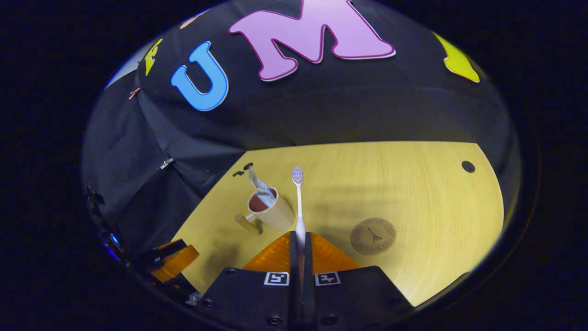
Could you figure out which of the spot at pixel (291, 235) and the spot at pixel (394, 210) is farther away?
spot at pixel (394, 210)

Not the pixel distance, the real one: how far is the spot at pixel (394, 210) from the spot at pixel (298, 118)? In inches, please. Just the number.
16.1

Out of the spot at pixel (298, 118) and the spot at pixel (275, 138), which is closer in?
spot at pixel (298, 118)

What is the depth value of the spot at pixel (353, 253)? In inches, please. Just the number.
8.8

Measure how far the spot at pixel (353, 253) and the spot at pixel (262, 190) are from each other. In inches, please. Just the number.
9.2

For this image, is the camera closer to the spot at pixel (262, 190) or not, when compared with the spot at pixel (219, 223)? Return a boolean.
true

